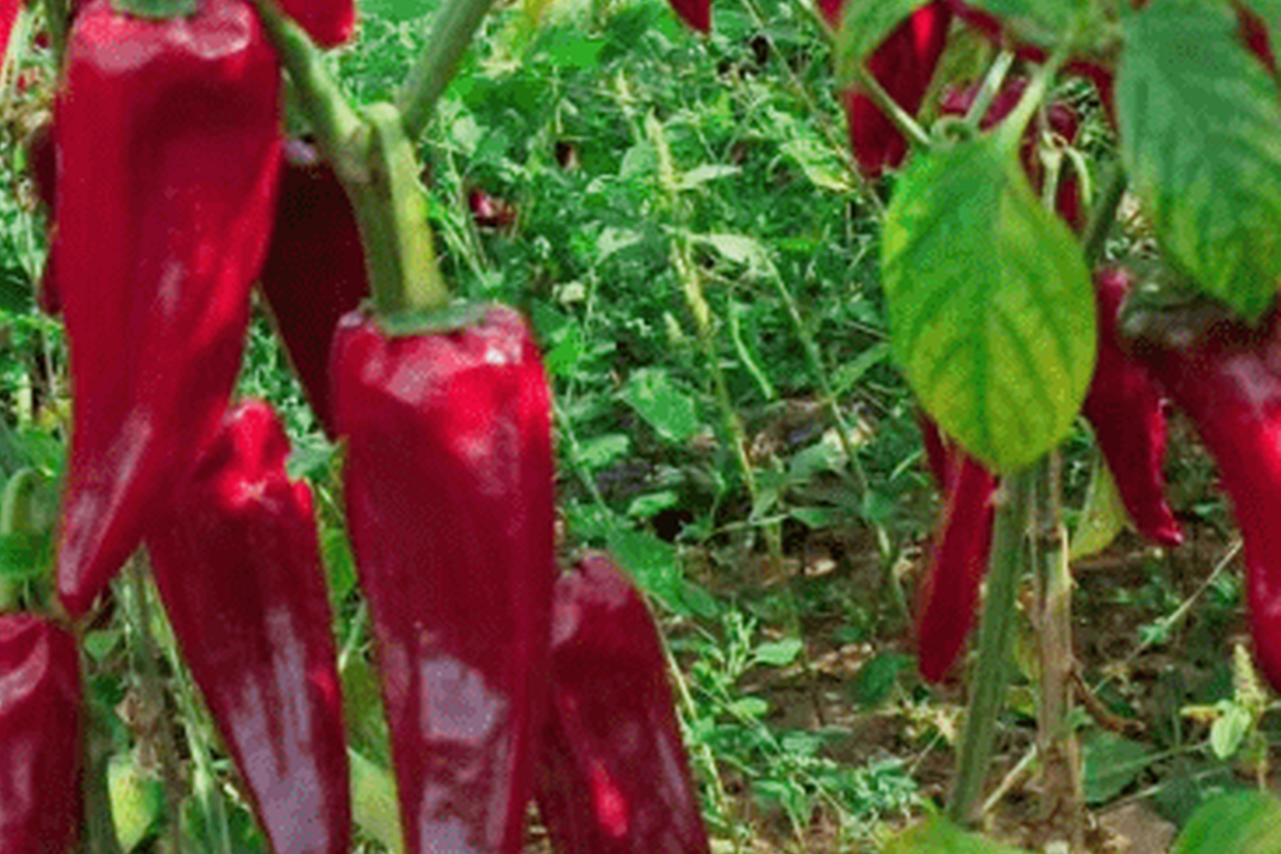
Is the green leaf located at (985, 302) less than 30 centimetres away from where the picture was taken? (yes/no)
No.
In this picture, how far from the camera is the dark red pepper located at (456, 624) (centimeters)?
77.3 centimetres.
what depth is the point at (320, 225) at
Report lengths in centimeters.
85.4 centimetres.
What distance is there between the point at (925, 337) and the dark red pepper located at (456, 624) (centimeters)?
9.8 centimetres.
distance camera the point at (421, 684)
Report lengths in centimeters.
77.7 centimetres.
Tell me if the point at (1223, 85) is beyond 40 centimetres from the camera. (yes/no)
Yes.
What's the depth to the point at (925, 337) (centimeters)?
76.2 centimetres.
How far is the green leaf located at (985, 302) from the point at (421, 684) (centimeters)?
12.2 centimetres.
